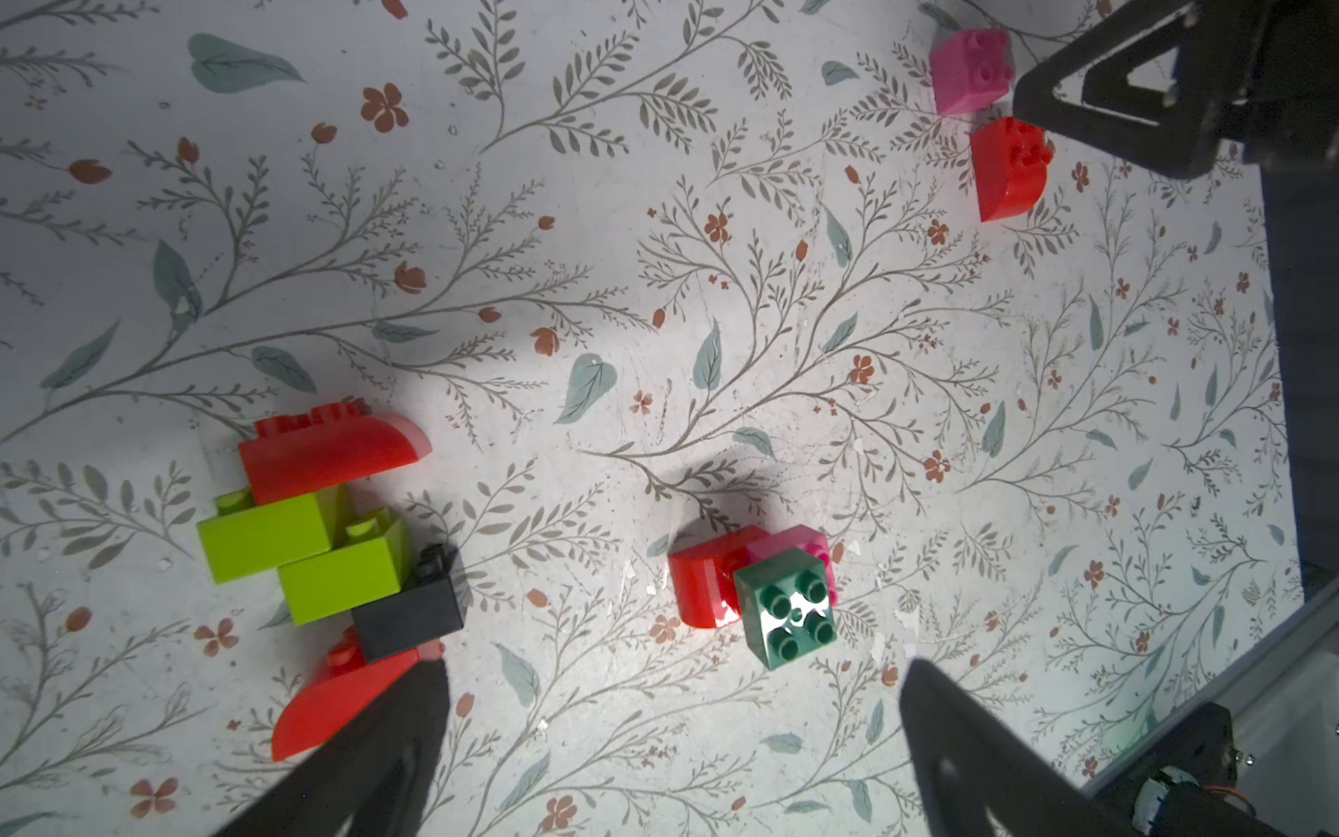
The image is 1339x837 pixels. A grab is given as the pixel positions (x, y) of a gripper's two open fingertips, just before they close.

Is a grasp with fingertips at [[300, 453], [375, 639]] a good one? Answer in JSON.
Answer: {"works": false, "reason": "too_narrow"}

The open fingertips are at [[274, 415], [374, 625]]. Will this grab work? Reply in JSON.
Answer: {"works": false, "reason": "finger_hits_object"}

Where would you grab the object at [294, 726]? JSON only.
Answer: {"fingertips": [[224, 593], [467, 513]]}

